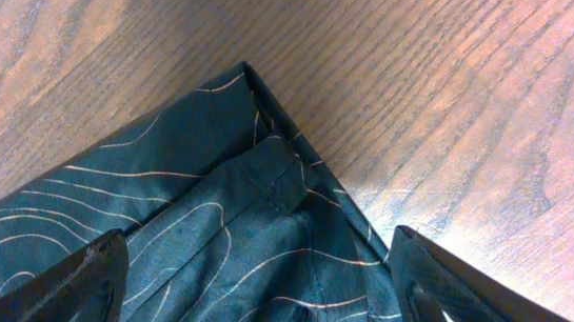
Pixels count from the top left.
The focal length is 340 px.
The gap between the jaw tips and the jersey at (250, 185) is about 5 cm.
